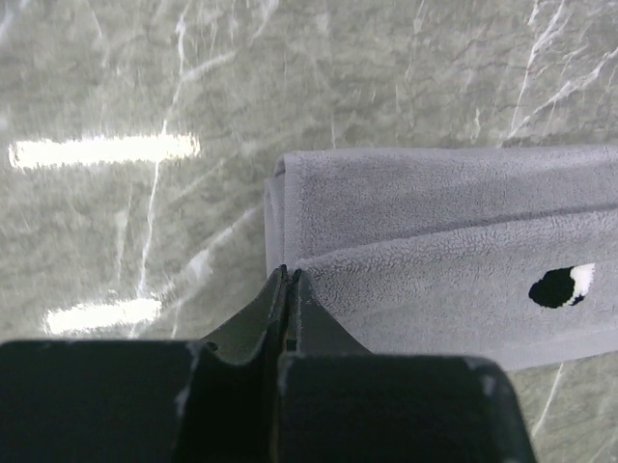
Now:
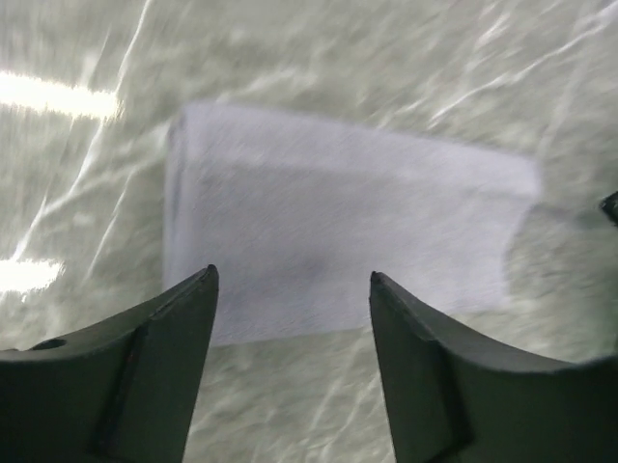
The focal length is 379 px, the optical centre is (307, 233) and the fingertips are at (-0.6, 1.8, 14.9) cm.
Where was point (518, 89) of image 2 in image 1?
[596, 87]
